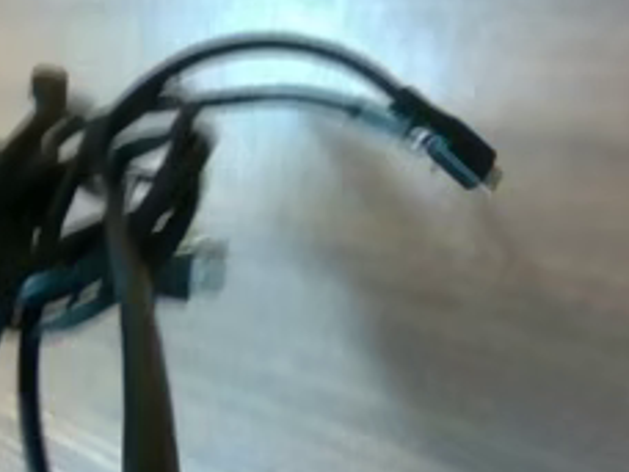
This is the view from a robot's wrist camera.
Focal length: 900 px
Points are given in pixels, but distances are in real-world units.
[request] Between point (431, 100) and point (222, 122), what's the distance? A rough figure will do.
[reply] 11 cm
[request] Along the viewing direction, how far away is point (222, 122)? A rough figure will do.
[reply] 44 cm
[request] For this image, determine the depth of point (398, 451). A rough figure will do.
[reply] 40 cm
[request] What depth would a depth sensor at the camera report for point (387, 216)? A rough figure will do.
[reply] 39 cm
